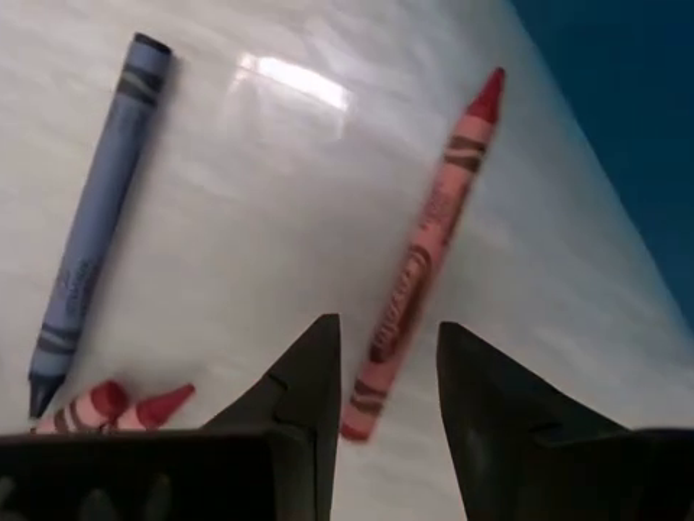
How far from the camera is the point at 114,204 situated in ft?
0.35

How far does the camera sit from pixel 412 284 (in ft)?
0.35

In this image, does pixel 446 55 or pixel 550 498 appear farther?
pixel 446 55

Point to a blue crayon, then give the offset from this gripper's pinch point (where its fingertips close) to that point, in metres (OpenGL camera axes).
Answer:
(97,232), offset (-0.068, 0.025, 0.002)

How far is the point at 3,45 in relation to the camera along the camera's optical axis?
114mm

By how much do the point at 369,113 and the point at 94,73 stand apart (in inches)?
2.70

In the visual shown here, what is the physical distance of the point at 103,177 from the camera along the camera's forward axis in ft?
0.35

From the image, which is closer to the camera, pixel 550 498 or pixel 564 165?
pixel 550 498

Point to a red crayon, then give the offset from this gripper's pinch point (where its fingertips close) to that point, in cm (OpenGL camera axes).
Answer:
(427, 282), offset (0.8, 1.4, 0.3)

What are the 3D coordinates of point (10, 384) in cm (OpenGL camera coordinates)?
(-8.8, -3.2, -12.0)

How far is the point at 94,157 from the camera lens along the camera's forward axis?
109 millimetres

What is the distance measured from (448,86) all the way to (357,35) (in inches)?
0.97

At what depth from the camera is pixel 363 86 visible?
11.1cm

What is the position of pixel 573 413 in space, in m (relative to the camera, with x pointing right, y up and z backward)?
(0.031, -0.021, -0.063)

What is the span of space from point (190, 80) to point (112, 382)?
0.251 feet

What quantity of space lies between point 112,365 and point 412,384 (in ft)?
0.25

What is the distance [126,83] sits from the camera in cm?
10.4

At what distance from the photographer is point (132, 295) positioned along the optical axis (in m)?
0.12
